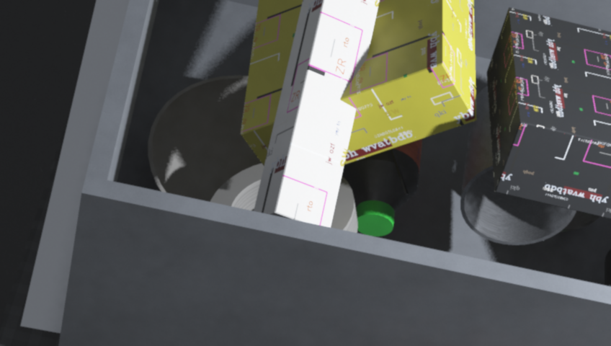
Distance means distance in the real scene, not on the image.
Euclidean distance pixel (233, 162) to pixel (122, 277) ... 0.25 m
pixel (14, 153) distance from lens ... 2.15 m
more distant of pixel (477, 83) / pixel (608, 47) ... pixel (477, 83)
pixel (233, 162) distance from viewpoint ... 1.29 m
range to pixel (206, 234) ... 1.01 m
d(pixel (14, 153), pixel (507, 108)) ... 1.15 m
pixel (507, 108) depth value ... 1.13 m
